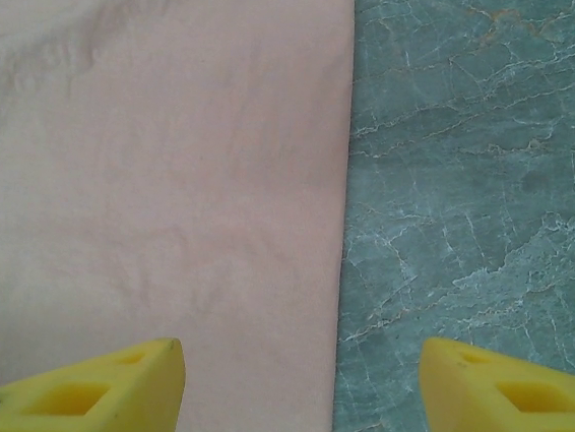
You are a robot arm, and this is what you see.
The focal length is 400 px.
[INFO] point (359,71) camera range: 9.5 in
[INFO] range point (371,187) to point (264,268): 3.1 in
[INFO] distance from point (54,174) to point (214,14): 5.8 in
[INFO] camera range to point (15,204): 10.3 in
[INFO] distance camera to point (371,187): 9.1 in
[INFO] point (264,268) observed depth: 9.2 in
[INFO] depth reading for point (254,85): 9.8 in
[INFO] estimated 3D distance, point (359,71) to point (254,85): 2.6 in
